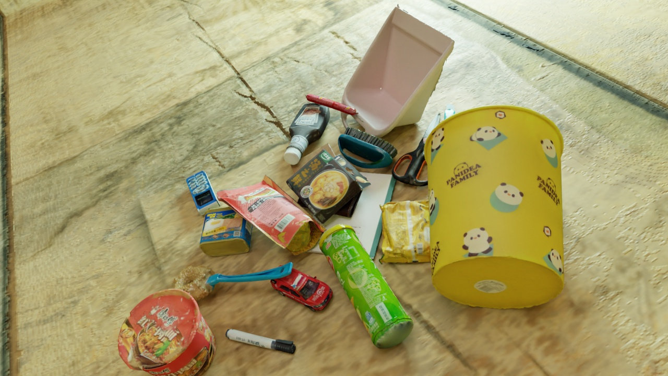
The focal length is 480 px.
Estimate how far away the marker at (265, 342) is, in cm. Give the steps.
Opposite edges: (225, 333), (296, 348)
Physical span across the line of sight ≈ 12.2 cm
Span in pixels = √((296 - 225)² + (348 - 333)²) = 73 px
Distance from the camera = focal length × physical span / span in pixels = 480 × 12.2 / 73 = 80.2 cm
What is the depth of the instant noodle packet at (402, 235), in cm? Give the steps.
Opposite edges: (405, 201), (405, 263)
Physical span across the line of sight ≈ 11.4 cm
Span in pixels = 263 - 201 = 62 px
Distance from the camera = focal length × physical span / span in pixels = 480 × 11.4 / 62 = 88.3 cm
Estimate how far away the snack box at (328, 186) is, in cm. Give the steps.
Opposite edges: (300, 169), (351, 216)
Physical span across the line of sight ≈ 13.8 cm
Span in pixels = √((351 - 300)² + (216 - 169)²) = 69 px
Distance from the camera = focal length × physical span / span in pixels = 480 × 13.8 / 69 = 96.0 cm
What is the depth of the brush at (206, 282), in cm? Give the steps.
Opposite edges: (174, 280), (288, 275)
Physical span across the line of sight ≈ 21.0 cm
Span in pixels = √((288 - 174)² + (280 - 275)²) = 114 px
Distance from the camera = focal length × physical span / span in pixels = 480 × 21.0 / 114 = 88.4 cm
